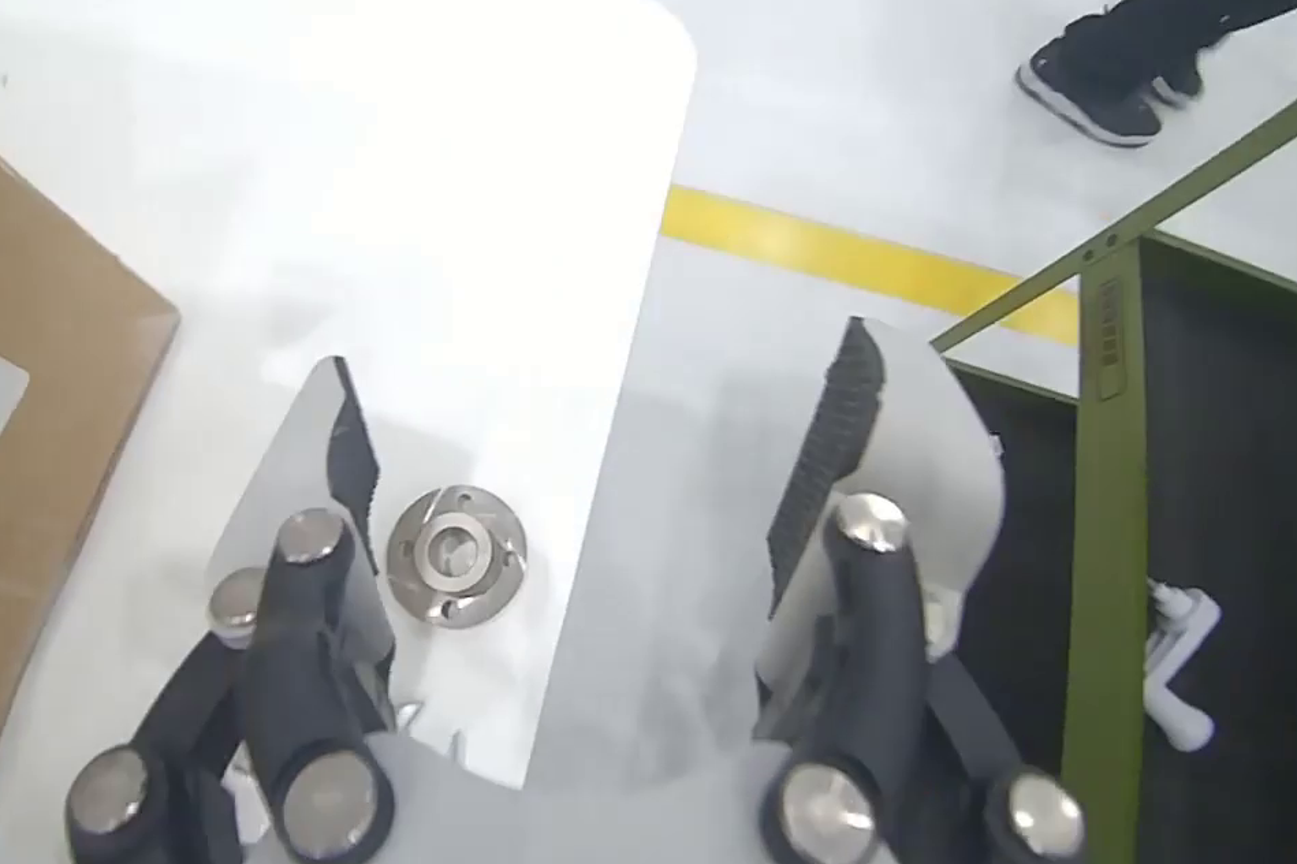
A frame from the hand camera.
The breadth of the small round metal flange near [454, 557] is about 56 millimeters.
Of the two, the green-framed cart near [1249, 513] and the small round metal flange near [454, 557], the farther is the green-framed cart.
